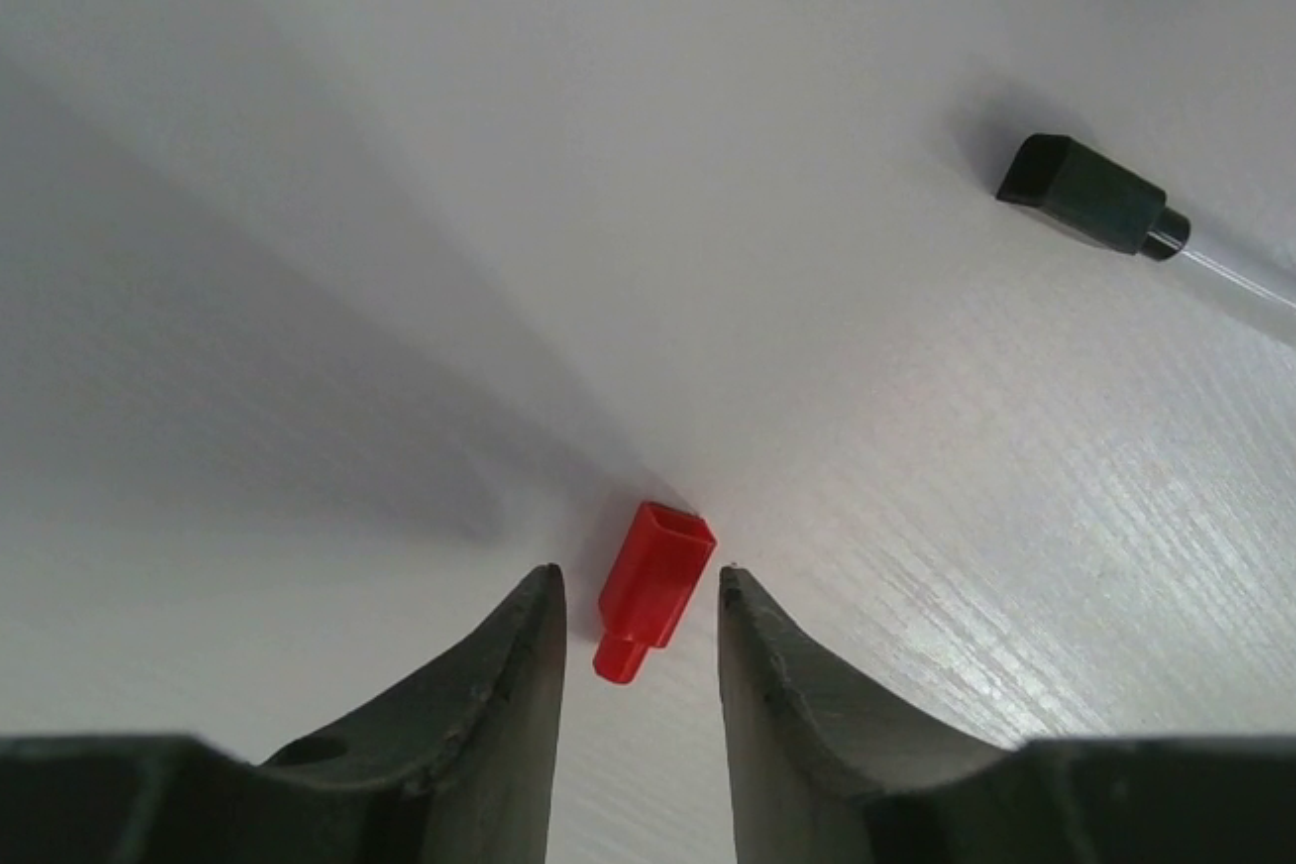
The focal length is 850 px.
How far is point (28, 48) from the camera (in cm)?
11.0
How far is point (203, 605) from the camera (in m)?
0.147
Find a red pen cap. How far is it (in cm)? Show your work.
Position in the image: (664, 555)
Endpoints: (610, 678), (683, 511)
Size in pixels = sqrt((683 - 610)^2 + (678 - 511)^2) = 182 px
Real size: about 3.5 cm
Depth = focal length * real size / size in pixels = 850 * 3.5 / 182 = 16.3 cm
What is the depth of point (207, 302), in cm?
12.7
